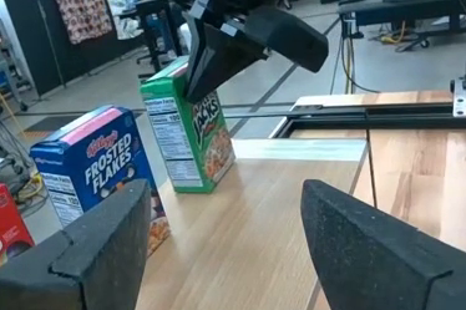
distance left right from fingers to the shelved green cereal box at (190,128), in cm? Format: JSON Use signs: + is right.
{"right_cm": -1.1}
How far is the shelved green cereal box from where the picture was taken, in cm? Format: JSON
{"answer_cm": 38.0}
